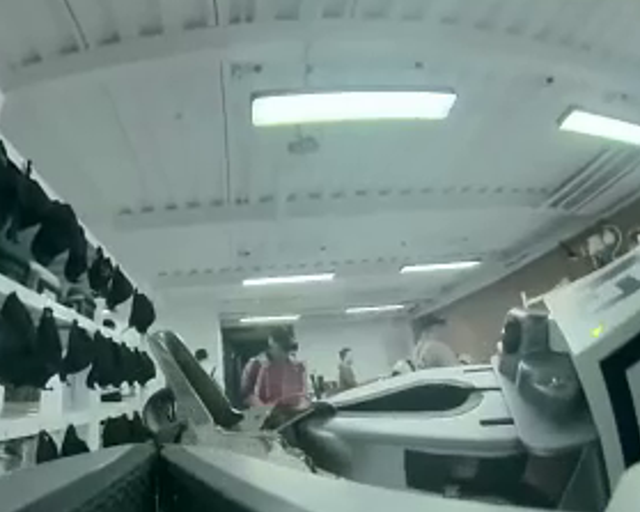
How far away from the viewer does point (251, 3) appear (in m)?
1.630

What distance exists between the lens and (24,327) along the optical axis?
67.5 cm

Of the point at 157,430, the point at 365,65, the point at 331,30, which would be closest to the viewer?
the point at 157,430

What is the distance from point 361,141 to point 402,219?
66.67 inches

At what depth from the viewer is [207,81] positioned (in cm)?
201.9

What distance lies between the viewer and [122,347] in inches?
64.87

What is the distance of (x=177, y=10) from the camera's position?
59.78 inches

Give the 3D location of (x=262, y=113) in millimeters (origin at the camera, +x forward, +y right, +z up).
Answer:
(1909, -277, 801)

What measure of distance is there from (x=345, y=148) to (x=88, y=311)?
7.908 feet

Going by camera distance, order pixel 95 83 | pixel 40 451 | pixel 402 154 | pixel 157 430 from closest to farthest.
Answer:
1. pixel 40 451
2. pixel 157 430
3. pixel 95 83
4. pixel 402 154

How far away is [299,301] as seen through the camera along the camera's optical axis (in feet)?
17.775

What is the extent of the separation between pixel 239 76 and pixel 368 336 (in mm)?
4848

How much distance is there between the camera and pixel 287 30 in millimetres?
1765

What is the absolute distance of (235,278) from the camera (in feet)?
15.757

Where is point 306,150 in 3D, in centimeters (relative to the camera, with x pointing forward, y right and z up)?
(228.0, -6.4, 67.5)

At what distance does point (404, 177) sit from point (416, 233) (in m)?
1.435

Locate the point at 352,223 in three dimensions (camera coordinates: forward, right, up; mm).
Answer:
(4351, 382, 376)

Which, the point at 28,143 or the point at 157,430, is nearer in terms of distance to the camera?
the point at 157,430

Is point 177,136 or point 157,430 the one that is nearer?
point 157,430

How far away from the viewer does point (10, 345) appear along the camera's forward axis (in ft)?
1.955

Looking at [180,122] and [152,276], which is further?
[152,276]

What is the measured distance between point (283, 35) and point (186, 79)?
658 millimetres

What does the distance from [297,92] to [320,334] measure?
4514 millimetres
